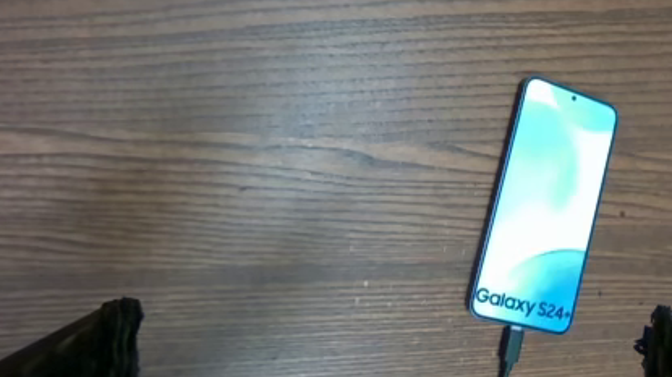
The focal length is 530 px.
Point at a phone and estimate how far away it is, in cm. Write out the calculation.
Position in the image: (543, 209)
Endpoints: (517, 323), (574, 91)
Size in pixels = √((574 − 517)² + (323 − 91)²) = 239 px
True size ≈ 15.5 cm
Distance = focal length × true size ÷ size in pixels = 530 × 15.5 ÷ 239 = 34.4 cm
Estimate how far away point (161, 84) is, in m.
0.279
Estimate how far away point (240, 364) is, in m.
0.287
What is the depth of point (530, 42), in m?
0.350
